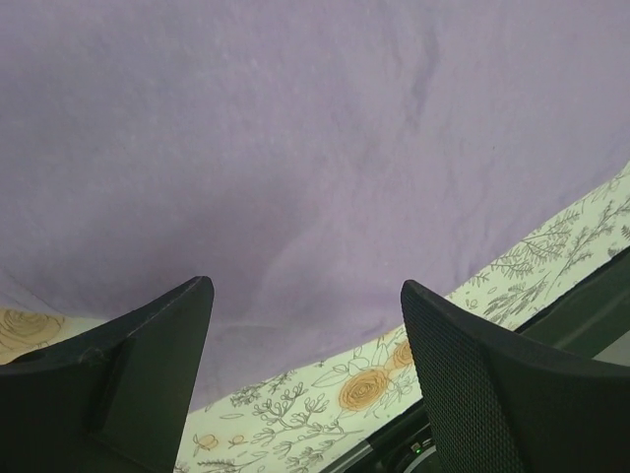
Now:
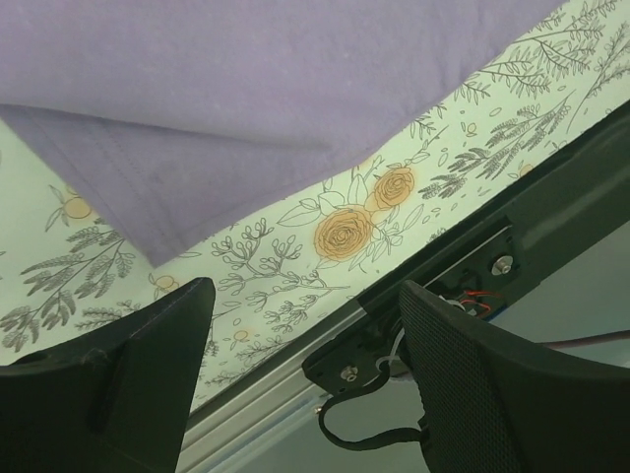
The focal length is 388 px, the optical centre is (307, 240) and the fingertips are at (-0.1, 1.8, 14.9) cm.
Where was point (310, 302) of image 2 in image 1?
[327, 446]
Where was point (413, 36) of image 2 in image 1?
[437, 249]
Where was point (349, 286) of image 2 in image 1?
[363, 430]
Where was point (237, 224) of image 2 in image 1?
[278, 388]
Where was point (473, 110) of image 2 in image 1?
[476, 291]
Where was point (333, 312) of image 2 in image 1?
[345, 453]
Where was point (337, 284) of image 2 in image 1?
[352, 429]
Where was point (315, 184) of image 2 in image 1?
[347, 352]
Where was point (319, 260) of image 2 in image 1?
[341, 411]
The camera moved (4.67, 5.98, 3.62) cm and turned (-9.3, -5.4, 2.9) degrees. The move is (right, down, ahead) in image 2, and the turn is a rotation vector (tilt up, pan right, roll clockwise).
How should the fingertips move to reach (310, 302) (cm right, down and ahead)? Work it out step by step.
Same point in image 1: (327, 446)
Lens distortion: small
Corrected for the turn = (327, 446) rotated by (9.3, 5.4, -2.9) degrees = (370, 371)
Parallax in y = 371 - 302 = 69 px
Pixels from centre = 371 - 240 = 131 px
Depth = (focal length × move down - pixels from centre × move ahead) / parallax = (388 × 5.98 - 131 × 3.62) / 69 = (2320.24 - 474.22) / 69 = 1846.02 / 69 = 26.8 cm
Right of the camera = (x - centre x) × depth / focal length = (310 - 307) × 26.8 / 388 = 0.2 cm
Down from the camera = (y - centre y) × depth / focal length = (302 - 240) × 26.8 / 388 = 4.3 cm
From the fingertips = (right, down, depth) - fingertips = (0.2, 4.3, 26.8) - (-0.1, 1.8, 14.9) = (0.3, 2.5, 11.9) cm
Between the fingers? no
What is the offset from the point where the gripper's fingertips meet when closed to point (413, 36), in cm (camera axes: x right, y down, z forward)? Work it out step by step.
Same point in image 1: (437, 249)
Lens distortion: small
Corrected for the turn = (437, 249) rotated by (9.3, 5.4, -2.9) degrees = (480, 177)
Parallax in y = 177 - 36 = 141 px
Pixels from centre = 177 - 240 = -63 px
Depth = (focal length × move down - pixels from centre × move ahead) / parallax = (388 × 5.98 - (-63) × 3.62) / 141 = (2320.24 - (-228.06)) / 141 = 2548.3 / 141 = 18.1 cm
Right of the camera = (x - centre x) × depth / focal length = (413 - 307) × 18.1 / 388 = 4.9 cm
Down from the camera = (y - centre y) × depth / focal length = (36 - 240) × 18.1 / 388 = -9.5 cm
From the fingertips = (right, down, depth) - fingertips = (4.9, -9.5, 18.1) - (-0.1, 1.8, 14.9) = (5.0, -11.3, 3.2) cm
Between the fingers? no
